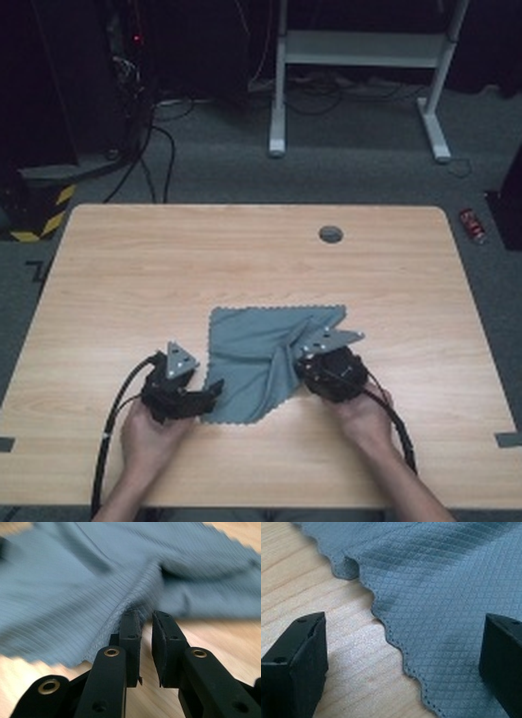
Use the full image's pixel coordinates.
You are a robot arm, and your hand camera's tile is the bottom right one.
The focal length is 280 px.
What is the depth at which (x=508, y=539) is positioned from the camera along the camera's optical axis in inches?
5.71

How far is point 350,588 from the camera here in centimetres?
12.6

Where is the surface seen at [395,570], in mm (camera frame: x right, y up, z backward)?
(2, 22, -128)

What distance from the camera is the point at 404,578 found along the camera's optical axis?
128 millimetres

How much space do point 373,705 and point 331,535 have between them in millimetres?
88

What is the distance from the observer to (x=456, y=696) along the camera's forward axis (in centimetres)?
10.3

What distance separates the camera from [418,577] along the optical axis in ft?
0.425

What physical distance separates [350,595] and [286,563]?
3.6cm

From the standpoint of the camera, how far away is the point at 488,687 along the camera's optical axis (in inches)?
3.62

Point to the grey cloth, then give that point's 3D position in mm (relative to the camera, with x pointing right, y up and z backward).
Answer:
(503, 553), at (54, 32, -140)

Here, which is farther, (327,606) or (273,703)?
(327,606)

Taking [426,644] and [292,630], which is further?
[426,644]

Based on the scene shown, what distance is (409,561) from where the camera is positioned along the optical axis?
0.129 m

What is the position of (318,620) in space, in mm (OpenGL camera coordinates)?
(-23, 0, -88)

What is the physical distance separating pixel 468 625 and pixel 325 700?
59 mm

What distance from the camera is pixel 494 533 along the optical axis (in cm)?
14.4

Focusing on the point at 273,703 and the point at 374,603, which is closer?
the point at 273,703

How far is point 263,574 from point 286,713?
83mm
